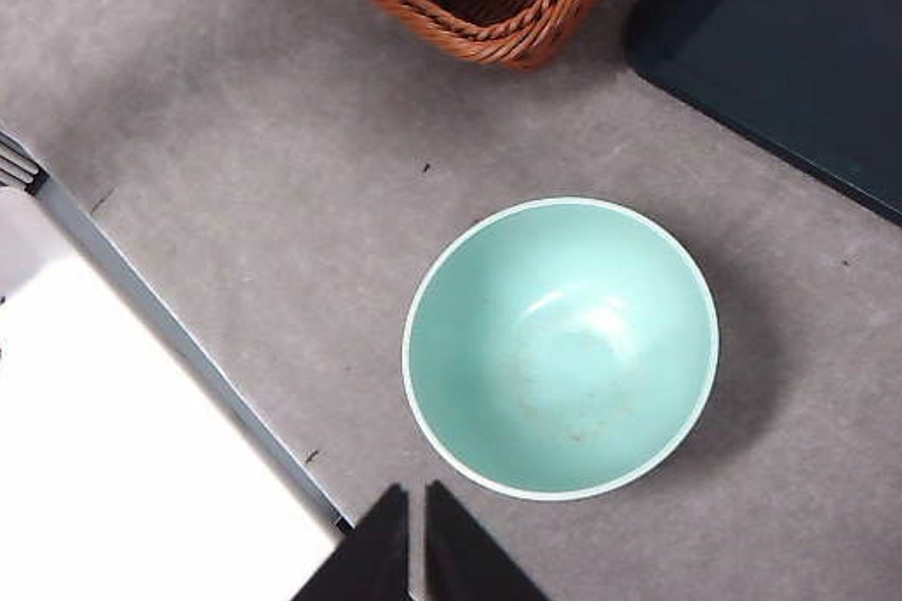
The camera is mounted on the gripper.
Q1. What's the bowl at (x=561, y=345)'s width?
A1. The bowl at (x=561, y=345) is roughly 11.7 centimetres across.

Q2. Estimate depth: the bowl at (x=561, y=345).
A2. Measured from the camera, the bowl at (x=561, y=345) is 34.7 centimetres away.

